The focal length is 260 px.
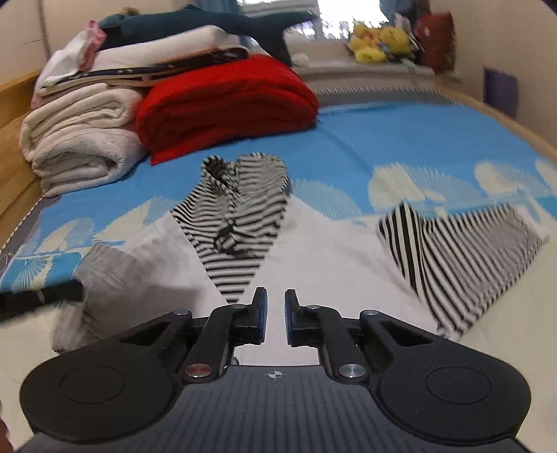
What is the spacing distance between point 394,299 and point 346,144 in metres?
0.48

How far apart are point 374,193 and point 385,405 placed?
0.48 meters

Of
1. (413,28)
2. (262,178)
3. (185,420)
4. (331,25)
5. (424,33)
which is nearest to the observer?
(185,420)

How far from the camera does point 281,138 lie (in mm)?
759

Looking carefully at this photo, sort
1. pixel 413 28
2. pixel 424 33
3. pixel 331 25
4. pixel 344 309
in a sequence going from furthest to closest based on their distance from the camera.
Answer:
pixel 331 25, pixel 413 28, pixel 424 33, pixel 344 309

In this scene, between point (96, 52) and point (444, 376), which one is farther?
point (96, 52)

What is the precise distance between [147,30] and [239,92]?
1.646 feet

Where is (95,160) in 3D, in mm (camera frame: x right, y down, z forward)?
(-629, -254, 725)

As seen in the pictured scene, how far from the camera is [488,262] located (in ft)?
1.00

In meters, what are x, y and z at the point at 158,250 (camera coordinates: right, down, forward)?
(-0.214, 0.031, 0.439)

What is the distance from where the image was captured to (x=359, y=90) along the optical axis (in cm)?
109.0

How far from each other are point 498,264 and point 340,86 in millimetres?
1116

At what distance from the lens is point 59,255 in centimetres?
49.3

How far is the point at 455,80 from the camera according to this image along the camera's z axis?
3.348 feet

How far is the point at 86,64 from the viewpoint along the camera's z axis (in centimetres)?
61.0

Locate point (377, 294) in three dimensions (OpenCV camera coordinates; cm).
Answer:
(13.1, 7.8, 31.3)

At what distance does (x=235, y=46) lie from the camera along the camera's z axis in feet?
2.23

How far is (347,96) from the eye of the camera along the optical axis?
1039mm

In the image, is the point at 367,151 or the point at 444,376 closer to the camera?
the point at 444,376

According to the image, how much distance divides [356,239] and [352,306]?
123 mm

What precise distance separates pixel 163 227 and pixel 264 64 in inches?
23.51

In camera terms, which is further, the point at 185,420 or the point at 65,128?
the point at 65,128

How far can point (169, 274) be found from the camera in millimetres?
394
